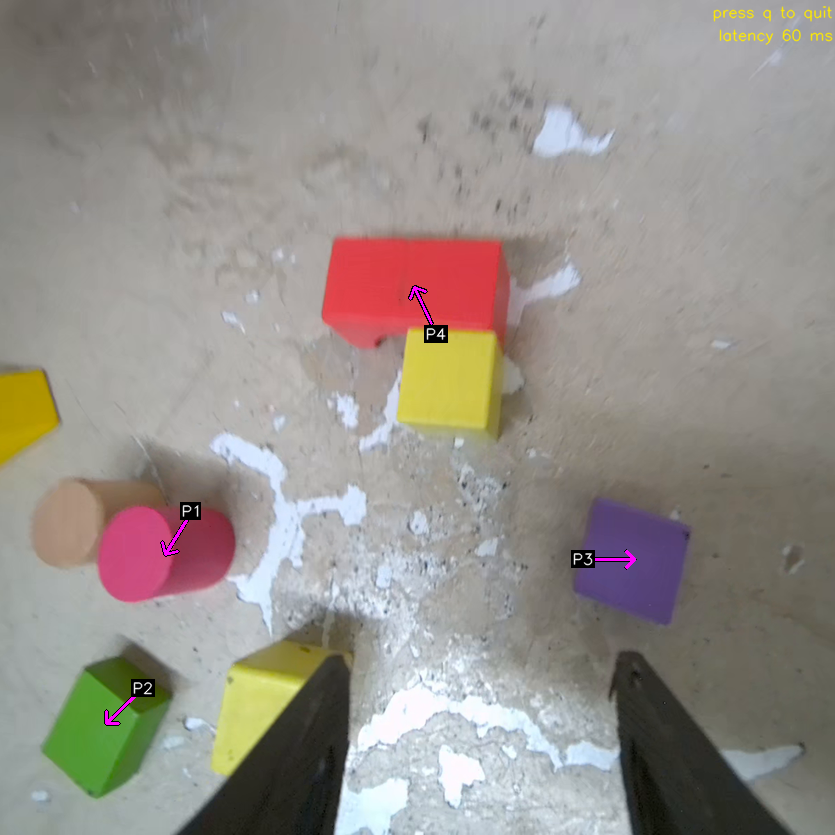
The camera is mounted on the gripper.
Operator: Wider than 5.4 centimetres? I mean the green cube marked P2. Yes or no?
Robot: no
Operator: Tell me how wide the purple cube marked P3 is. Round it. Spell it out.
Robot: three centimetres
